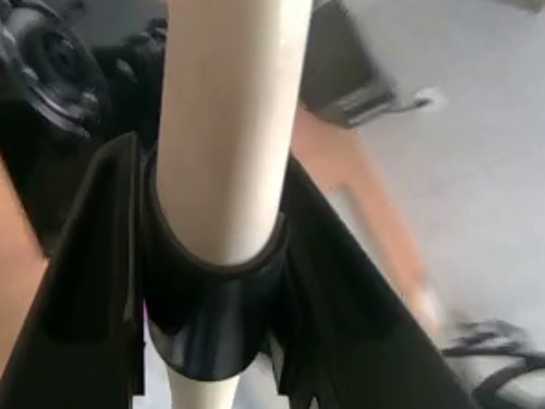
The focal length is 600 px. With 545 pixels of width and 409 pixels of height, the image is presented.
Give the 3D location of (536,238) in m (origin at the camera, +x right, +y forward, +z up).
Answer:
(0.753, 1.926, -0.096)

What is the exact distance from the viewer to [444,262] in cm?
199.4

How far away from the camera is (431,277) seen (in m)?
2.00

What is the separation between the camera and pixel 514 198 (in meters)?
1.94

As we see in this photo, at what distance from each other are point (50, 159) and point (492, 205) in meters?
1.62

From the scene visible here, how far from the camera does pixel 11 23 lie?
0.60m

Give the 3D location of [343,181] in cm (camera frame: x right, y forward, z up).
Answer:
(18.1, 168.7, 6.5)

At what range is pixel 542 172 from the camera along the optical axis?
1.91 m

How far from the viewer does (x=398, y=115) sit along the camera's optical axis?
6.567 feet

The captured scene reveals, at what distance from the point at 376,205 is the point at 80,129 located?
4.294 ft

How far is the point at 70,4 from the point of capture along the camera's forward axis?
0.73m

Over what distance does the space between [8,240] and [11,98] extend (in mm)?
162

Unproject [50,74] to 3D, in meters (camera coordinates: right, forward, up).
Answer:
(-0.248, 0.637, 0.147)

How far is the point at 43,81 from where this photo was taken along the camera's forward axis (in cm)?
62.3

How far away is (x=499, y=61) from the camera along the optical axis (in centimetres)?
191.2

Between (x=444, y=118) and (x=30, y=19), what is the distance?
5.094ft
